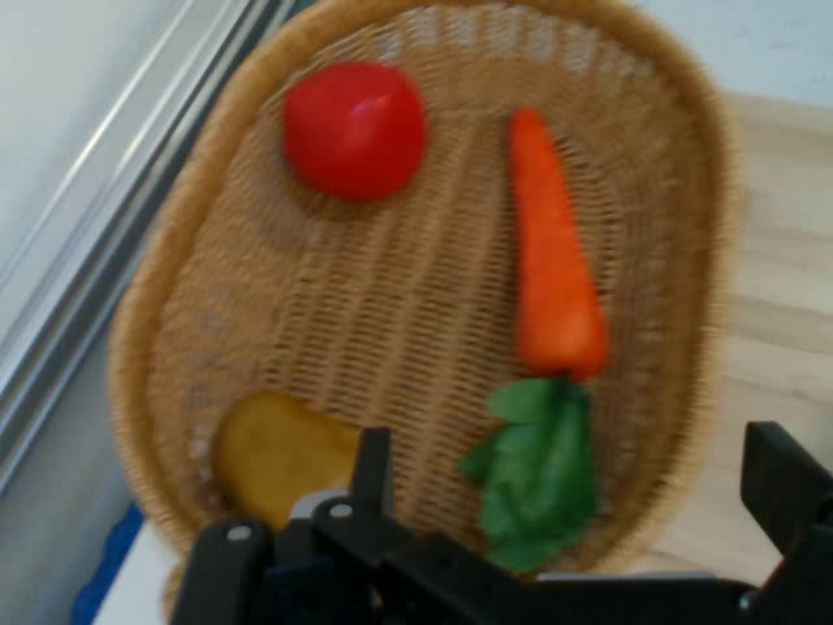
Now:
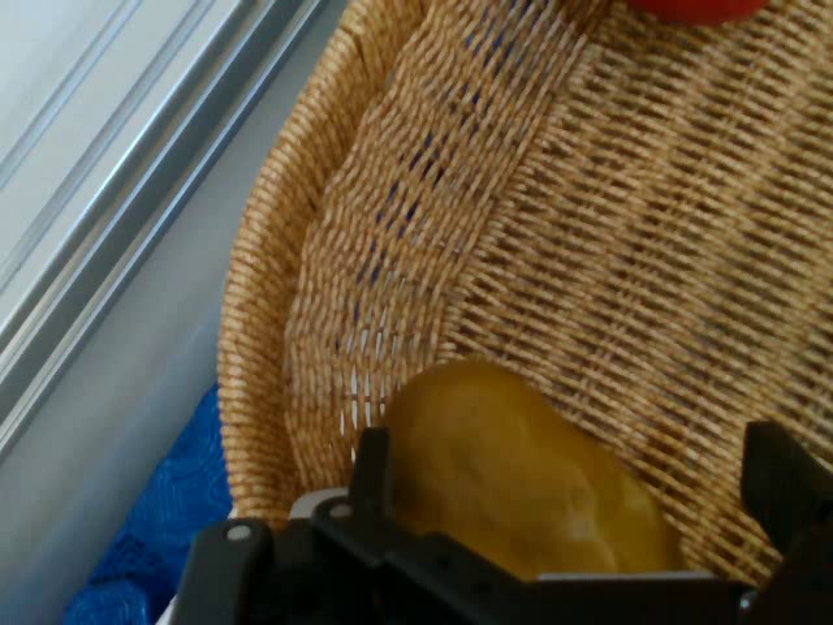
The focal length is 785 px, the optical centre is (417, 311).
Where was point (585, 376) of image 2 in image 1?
[341, 401]
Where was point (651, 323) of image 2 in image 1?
[373, 363]
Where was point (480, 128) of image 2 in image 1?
[260, 272]
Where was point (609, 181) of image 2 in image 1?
[340, 291]
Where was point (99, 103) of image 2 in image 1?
[15, 303]
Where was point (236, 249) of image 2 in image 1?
[114, 347]
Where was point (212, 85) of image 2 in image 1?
[93, 281]
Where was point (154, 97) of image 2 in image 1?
[53, 293]
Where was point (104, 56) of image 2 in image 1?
[17, 273]
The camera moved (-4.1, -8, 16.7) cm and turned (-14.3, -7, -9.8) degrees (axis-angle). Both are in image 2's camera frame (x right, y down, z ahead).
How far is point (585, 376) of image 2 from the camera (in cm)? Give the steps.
In image 1: (341, 401)
Lens distortion: small
Without the rotation = (341, 401) rotated by (14.3, 7, 9.8) degrees = (440, 199)
Shift in y = 199 - 376 = -177 px
Pixels from centre = 199 - 311 = -112 px
Depth = (focal length * move down - pixels from centre * move ahead) / shift = (785 * (-8) - (-112) * 16.7) / (-177) = (-6280 - (-1870.4)) / (-177) = -4409.6 / (-177) = 24.9 cm
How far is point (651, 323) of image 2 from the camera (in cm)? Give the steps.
In image 1: (373, 363)
Lens distortion: small
Without the rotation = (373, 363) rotated by (14.3, 7, 9.8) degrees = (478, 166)
Shift in x = 478 - 651 = -173 px
Pixels from centre = 478 - 417 = 61 px
Depth = (focal length * move right - pixels from centre * move ahead) / shift = (785 * (-4.1) - 61 * 16.7) / (-173) = (-3218.5 - 1018.7) / (-173) = -4237.2 / (-173) = 24.5 cm
